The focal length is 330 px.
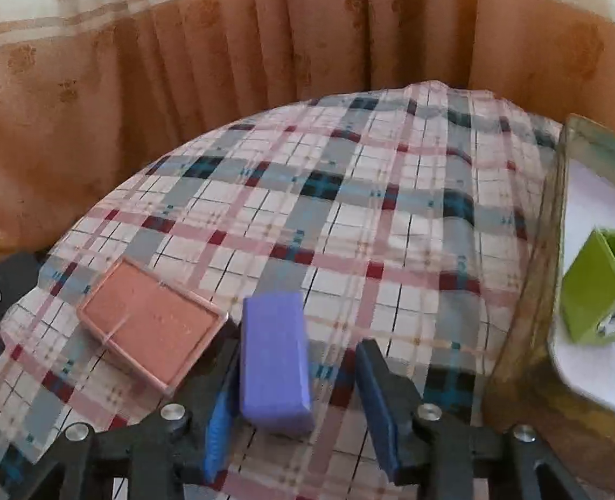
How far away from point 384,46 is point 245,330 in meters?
0.464

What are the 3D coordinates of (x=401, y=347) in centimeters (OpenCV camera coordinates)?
(3.9, 4.0, 12.8)

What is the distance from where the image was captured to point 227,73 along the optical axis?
66.3cm

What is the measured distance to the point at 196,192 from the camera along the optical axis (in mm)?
196

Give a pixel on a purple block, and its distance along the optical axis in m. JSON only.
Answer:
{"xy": [276, 361], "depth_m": 0.087}

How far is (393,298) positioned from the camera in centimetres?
14.4

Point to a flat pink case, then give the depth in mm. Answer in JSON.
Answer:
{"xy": [152, 324], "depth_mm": 126}

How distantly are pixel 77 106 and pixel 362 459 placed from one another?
106.3cm

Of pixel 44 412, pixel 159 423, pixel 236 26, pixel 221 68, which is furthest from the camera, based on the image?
pixel 221 68

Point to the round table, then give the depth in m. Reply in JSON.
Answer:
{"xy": [349, 194], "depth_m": 0.188}

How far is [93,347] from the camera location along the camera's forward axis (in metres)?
0.131

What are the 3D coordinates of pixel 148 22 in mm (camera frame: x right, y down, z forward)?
(-441, -649, 693)

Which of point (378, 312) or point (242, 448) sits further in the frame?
point (378, 312)

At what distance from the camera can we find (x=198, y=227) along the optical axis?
178 millimetres

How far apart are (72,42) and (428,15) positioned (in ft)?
3.089

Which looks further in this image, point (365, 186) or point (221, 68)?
point (221, 68)

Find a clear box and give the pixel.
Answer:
(559, 237)

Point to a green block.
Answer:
(610, 294)

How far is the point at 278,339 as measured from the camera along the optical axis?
9.1 cm

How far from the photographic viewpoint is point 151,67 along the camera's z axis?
81.1 cm

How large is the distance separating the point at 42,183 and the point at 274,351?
3.240 feet

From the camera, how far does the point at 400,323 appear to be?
0.136 meters
